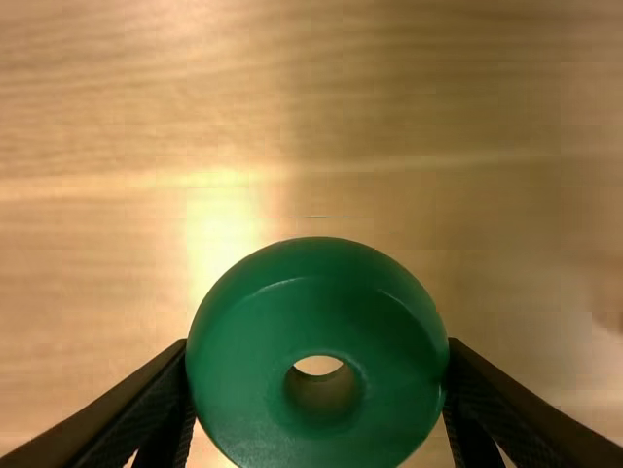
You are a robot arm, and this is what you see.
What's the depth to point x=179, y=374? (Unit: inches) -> 2.8 inches.
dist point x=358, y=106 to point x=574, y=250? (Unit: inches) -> 6.1 inches.
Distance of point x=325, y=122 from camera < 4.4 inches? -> No.
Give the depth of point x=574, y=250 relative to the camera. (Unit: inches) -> 8.9 inches.
